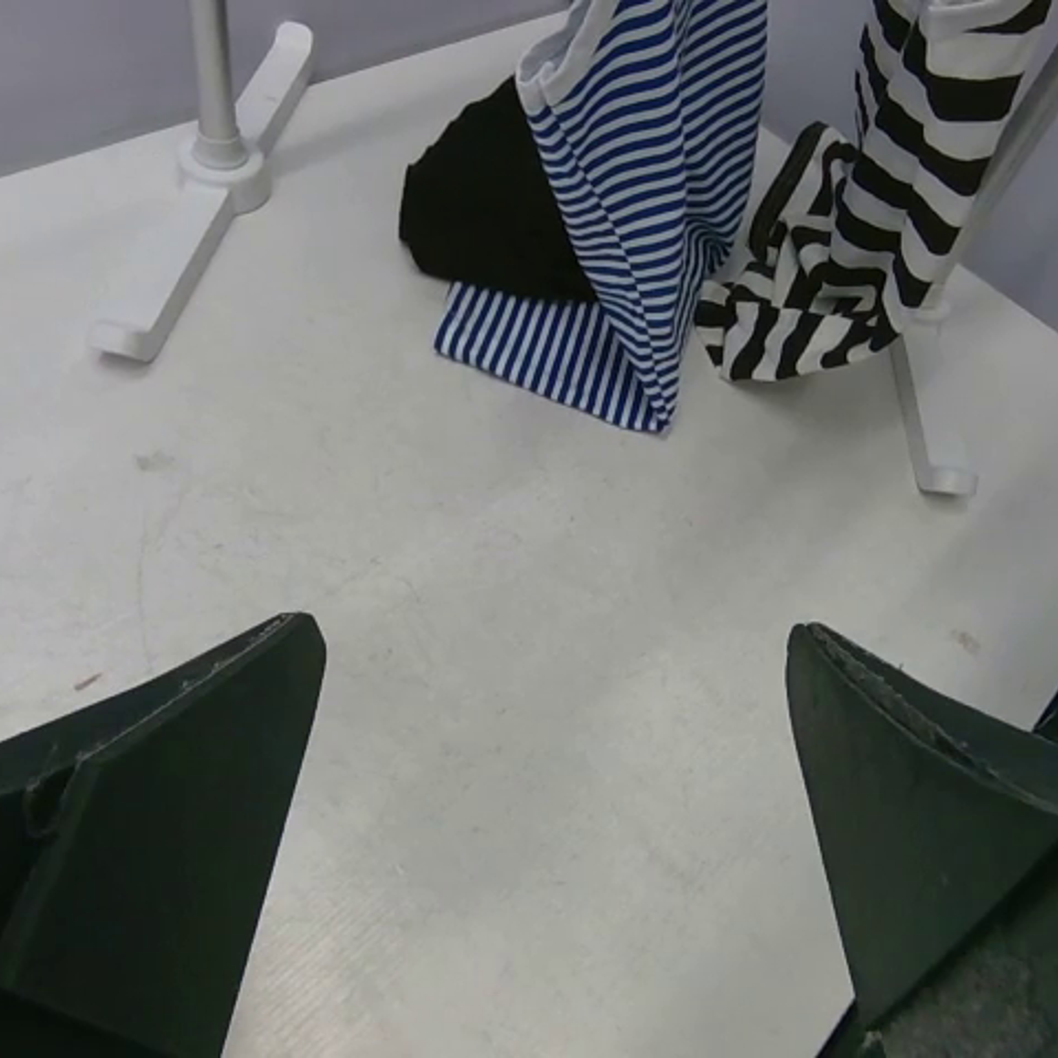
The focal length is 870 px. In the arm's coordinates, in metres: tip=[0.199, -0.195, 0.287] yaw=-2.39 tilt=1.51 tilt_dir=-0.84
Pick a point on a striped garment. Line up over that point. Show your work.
Striped garment: at (640, 98)
Going straight down, the gripper lands at: (436, 942)
Gap right in the picture ≈ 0.044 m
Gap up in the picture ≈ 0.318 m
Picture right, in the arm's axes = (cos(yaw), sin(yaw)) = (cos(-2.39), sin(-2.39)) = (-0.731, -0.683)
Picture up, in the arm's axes = (-sin(yaw), cos(yaw)) = (0.683, -0.731)
Move = gap right × picture right + gap up × picture up = 0.044 × (-0.731, -0.683) + 0.318 × (0.683, -0.731) = (0.185, -0.263) m
New position = tip + move = (0.199, -0.195) + (0.185, -0.263) = (0.384, -0.458) m
Length of the move = √(0.185² + (-0.263)²) = 0.322 m
Already lined up (within 0.02 m)? 0.322 ≥ 0.02, so no
